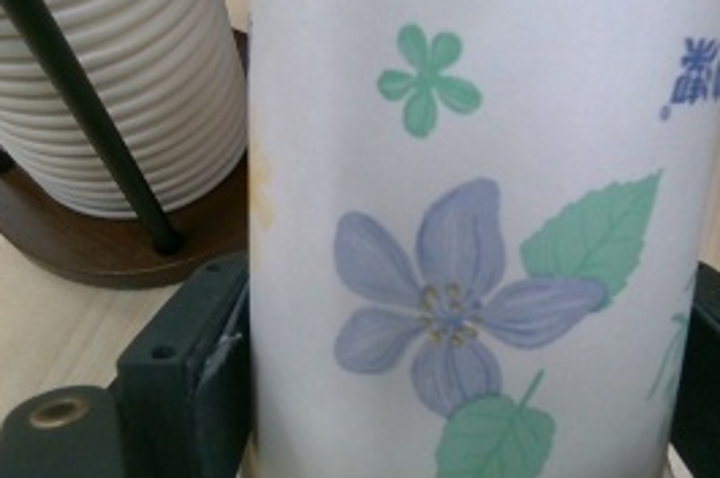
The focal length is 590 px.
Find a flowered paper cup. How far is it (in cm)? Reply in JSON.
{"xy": [493, 63], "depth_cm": 4.5}
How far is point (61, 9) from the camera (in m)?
0.115
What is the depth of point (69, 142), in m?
0.147
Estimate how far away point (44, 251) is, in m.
0.172
